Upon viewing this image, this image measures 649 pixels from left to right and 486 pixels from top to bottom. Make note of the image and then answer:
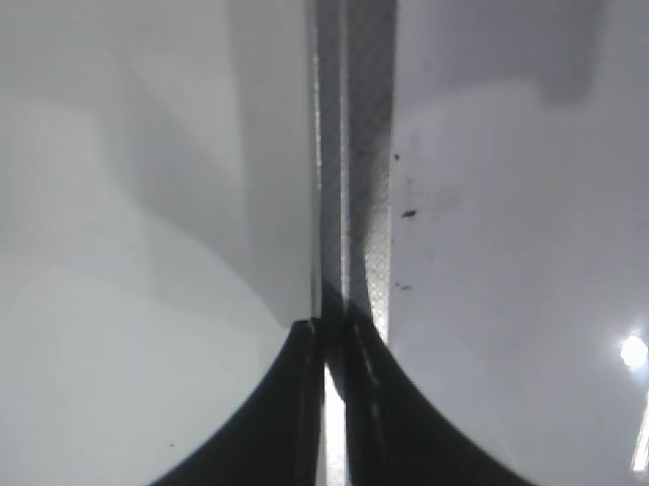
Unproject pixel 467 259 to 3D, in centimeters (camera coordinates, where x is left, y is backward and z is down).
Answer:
(-3.7, -12.7, 0.8)

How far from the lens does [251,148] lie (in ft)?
0.405

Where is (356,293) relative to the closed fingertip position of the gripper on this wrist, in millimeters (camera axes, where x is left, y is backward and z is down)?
(-5, -3, -19)

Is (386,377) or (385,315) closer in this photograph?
(386,377)

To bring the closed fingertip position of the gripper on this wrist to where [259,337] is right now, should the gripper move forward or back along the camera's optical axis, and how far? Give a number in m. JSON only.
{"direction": "forward", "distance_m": 0.026}

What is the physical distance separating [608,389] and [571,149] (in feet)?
0.261

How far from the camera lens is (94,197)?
12.6 centimetres

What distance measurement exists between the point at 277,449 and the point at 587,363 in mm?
114

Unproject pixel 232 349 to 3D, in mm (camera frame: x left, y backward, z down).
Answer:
(27, -147, 36)

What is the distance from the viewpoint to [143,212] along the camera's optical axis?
0.422ft

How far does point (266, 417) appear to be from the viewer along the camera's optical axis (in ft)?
0.253

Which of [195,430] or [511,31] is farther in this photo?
[195,430]

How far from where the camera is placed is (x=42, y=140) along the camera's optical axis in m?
0.120

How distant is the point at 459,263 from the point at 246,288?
58 mm

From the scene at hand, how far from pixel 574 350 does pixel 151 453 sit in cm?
13.2

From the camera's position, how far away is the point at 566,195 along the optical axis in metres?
0.124

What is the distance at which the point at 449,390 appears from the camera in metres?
0.148

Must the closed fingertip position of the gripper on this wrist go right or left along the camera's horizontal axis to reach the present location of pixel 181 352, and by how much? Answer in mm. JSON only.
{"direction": "left", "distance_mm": 45}

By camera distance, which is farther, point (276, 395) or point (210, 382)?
point (210, 382)

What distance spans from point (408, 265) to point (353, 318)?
20 millimetres

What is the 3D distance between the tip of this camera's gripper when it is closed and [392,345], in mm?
23

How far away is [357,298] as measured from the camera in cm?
12.4

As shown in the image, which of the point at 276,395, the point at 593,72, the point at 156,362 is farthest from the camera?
the point at 156,362

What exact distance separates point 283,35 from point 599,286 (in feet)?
0.343

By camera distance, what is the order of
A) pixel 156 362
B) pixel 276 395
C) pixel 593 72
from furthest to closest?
pixel 156 362
pixel 593 72
pixel 276 395

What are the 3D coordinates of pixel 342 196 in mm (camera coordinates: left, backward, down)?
(-4, -116, -7)

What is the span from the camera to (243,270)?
5.40 inches
